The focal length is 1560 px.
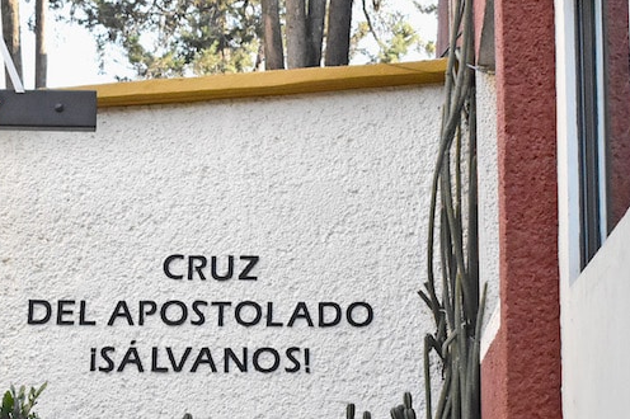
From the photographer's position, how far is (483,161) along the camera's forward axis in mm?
7854

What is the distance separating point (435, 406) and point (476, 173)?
140 centimetres

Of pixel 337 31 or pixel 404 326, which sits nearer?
pixel 404 326

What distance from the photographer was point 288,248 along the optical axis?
8035 millimetres

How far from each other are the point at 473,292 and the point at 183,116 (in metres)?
2.15

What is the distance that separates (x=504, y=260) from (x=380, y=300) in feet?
7.02

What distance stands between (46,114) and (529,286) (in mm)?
2896

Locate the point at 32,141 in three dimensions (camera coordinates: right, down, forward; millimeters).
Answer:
(-1487, -358, 8176)

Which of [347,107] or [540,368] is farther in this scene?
[347,107]

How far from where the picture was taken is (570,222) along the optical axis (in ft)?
17.8

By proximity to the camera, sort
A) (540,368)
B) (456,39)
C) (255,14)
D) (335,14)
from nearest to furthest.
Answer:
(540,368)
(456,39)
(335,14)
(255,14)

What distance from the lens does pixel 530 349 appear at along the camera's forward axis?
5.74 meters

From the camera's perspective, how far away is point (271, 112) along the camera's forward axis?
815 centimetres

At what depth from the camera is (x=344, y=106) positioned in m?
8.11

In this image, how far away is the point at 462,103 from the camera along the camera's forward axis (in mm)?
7195

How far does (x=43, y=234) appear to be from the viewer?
8109mm

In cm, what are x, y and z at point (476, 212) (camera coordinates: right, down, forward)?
(70, 1, 687)

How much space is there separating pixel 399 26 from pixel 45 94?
1585cm

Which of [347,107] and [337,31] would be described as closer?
[347,107]

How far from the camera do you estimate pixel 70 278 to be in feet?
26.4

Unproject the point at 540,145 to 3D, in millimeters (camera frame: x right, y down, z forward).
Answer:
(830, -236, 5838)

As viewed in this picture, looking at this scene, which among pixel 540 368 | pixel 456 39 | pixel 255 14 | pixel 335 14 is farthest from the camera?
pixel 255 14

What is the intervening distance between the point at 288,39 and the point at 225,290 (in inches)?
328
